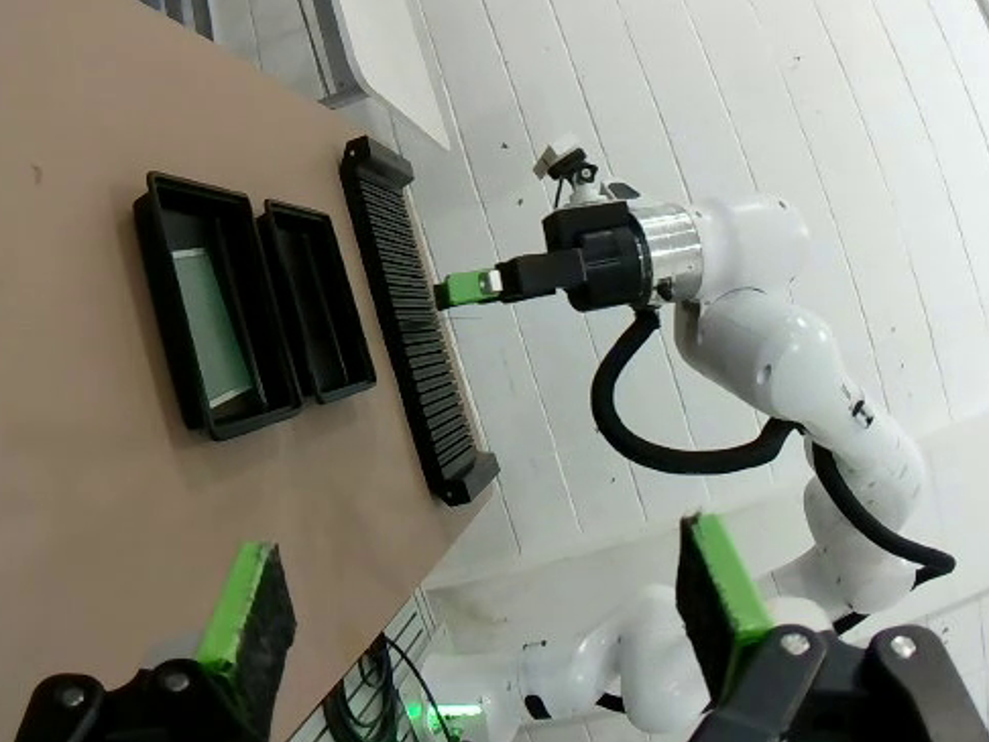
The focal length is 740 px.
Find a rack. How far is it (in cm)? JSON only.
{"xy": [408, 307], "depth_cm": 95.0}
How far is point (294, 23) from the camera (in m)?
2.303
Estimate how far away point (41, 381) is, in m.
0.349
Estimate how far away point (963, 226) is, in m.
1.839
